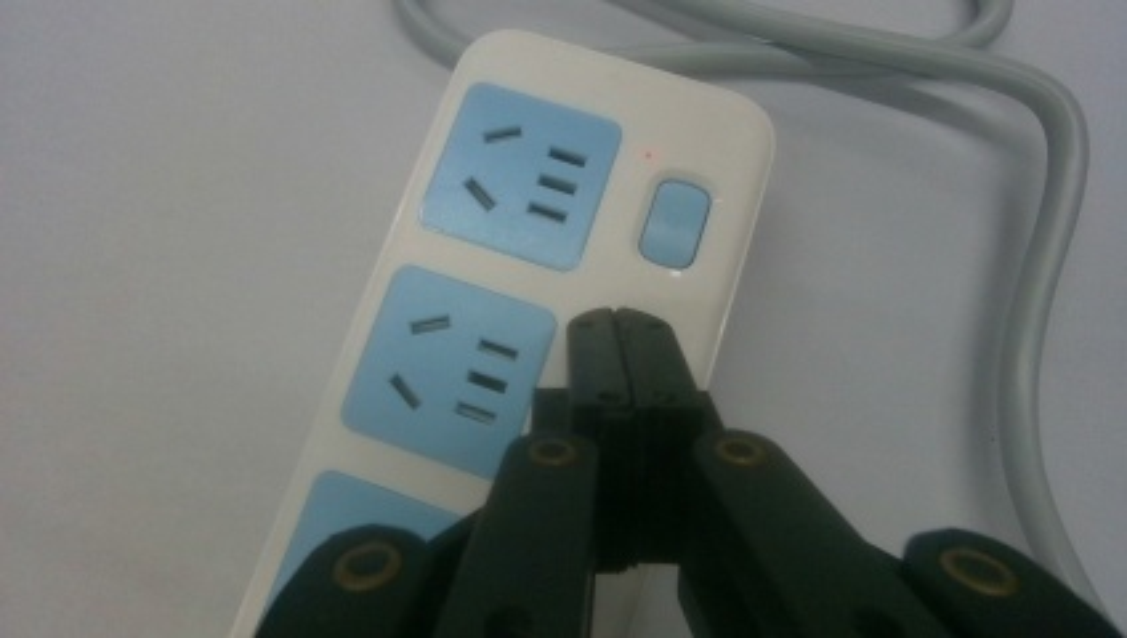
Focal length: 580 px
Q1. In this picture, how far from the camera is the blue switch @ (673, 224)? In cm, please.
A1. Roughly 11.5 cm.

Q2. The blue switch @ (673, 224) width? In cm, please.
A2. Roughly 1.1 cm.

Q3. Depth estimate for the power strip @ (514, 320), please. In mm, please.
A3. Roughly 112 mm.

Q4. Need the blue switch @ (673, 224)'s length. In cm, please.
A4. Roughly 1.8 cm.

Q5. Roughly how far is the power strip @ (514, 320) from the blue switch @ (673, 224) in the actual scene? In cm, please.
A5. Roughly 3.7 cm.

